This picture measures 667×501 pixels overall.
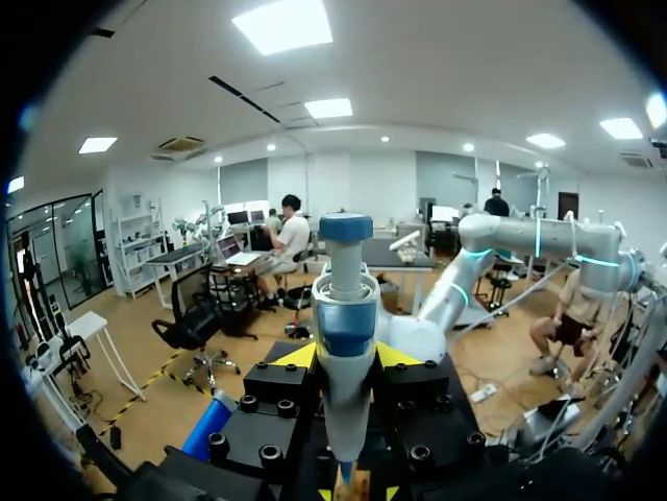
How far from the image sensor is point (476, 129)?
284.4 cm

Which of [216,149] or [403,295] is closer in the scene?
[403,295]

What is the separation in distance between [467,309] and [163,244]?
5.667 m

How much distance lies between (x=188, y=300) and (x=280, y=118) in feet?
9.627

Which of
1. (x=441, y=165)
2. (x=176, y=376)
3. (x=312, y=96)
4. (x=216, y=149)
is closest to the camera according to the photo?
(x=176, y=376)

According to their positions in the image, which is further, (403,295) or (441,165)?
(441,165)

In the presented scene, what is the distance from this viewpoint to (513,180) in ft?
14.578

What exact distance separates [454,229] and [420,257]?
3.318m

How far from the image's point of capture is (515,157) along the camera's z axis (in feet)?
11.853

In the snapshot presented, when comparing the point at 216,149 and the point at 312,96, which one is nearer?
the point at 312,96

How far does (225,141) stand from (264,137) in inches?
33.63

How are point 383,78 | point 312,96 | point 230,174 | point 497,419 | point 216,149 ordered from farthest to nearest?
point 230,174
point 216,149
point 312,96
point 383,78
point 497,419

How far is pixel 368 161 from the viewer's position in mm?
4927

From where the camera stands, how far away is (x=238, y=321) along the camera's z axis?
7.632 feet

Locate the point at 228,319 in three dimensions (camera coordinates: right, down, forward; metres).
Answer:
(-1.321, 0.689, 2.251)

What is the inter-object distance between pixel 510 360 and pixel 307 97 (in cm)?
365.5

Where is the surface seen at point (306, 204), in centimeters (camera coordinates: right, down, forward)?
(-92.0, -142.2, 544.4)

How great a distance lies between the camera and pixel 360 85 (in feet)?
6.342

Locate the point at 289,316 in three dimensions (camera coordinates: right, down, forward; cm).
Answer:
(-64.0, 67.0, 251.3)

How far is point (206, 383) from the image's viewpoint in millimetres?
1345

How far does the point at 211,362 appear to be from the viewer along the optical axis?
1471 mm

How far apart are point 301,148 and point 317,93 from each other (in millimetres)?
2672

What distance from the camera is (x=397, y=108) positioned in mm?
2555
